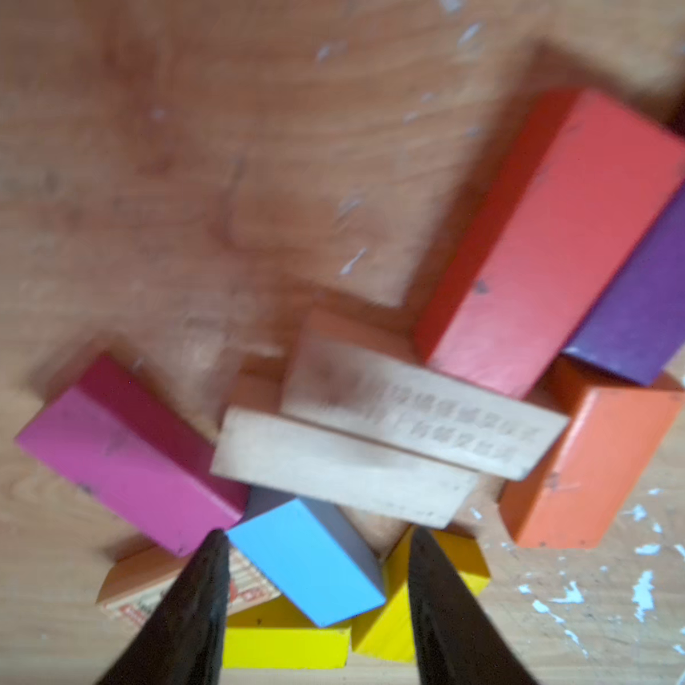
need to line the fingers up with the red block at (594, 169), which way, left or right? -> right
What's the straight-line gap from fingertip to the yellow painted block at (381, 629)? I need it in millimeters. No need to be exact. Leave out the unit. -> 79
Estimate how far the purple block at (107, 436) sits to the left or right of the gripper tips. I need it in millimeters. No need to be exact. Leave out the unit. Positive means right. -> -57
Along the approach vector, what's the offset from the TCP to the red block at (594, 169)? I need it in millimeters. No need to be exact. Leave out the unit. -> 22
How far left/right must the TCP travel to sit in line with the light blue block at (297, 538)? I need it in millimeters. No need to be exact. Leave out the unit. Positive means right. -> -7
Robot, how far up or down in your own frame do you need to shift to line up with the purple block at (107, 436)? I need it in millimeters. No need to be exact. Leave out the unit. Use signs: + is down. -> -17
